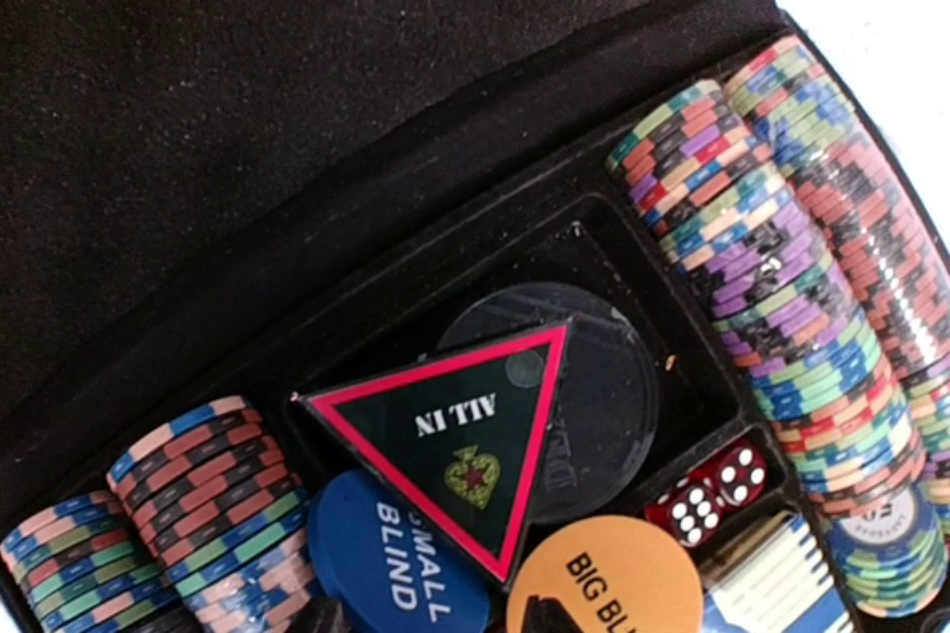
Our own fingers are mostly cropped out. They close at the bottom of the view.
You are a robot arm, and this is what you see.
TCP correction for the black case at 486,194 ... Right by 11mm / up by 68mm
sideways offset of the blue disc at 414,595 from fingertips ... Left by 4mm
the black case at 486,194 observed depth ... 111mm
